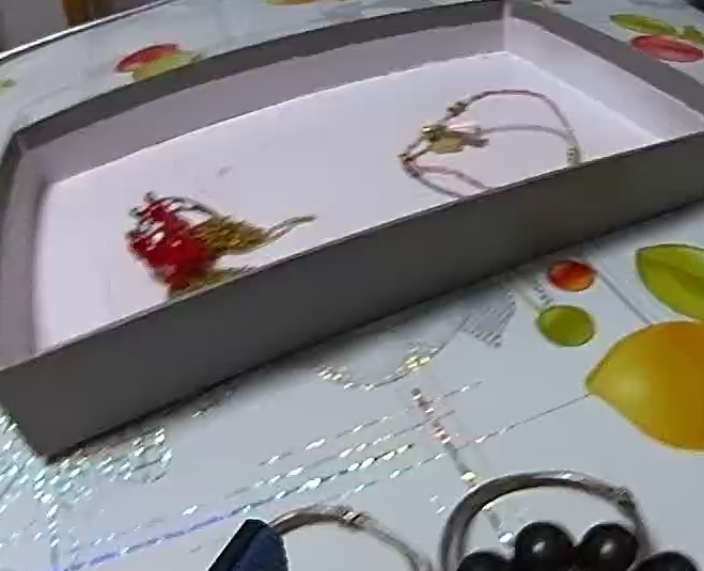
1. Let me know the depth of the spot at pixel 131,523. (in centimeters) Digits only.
16.5
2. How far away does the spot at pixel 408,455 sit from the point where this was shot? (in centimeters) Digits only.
17.1
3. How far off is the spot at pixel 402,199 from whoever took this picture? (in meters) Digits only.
0.265
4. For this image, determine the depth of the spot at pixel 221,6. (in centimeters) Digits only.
56.3
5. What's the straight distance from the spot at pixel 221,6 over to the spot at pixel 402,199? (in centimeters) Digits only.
39.9
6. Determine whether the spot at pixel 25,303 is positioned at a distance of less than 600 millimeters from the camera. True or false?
True.
